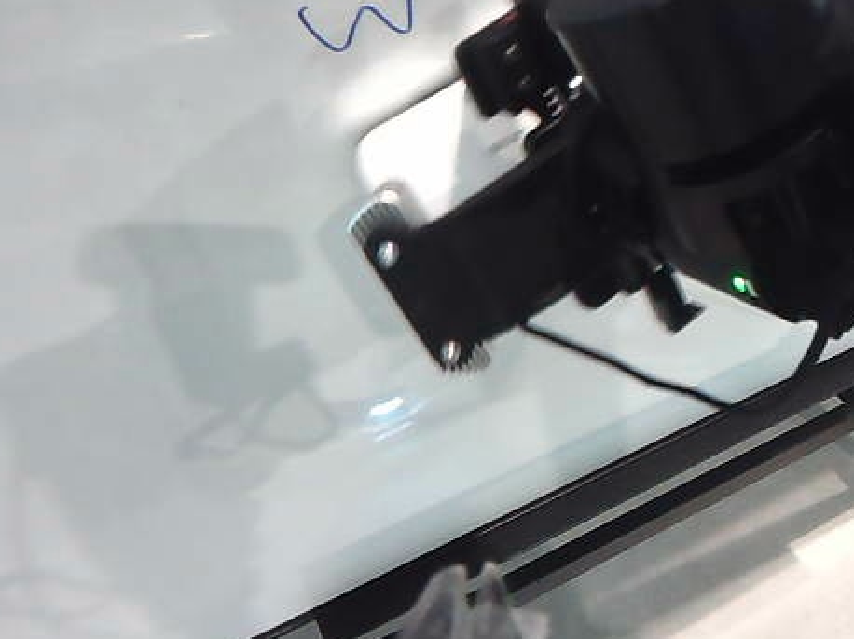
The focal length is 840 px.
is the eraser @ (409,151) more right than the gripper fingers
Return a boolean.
false
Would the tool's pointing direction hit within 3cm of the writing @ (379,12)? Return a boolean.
false
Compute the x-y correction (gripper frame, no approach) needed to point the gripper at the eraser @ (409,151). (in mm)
Move the gripper 62mm left and 68mm down.
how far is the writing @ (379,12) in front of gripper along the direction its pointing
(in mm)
It's 294mm.
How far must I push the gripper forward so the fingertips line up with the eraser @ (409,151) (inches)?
12.3in or so.
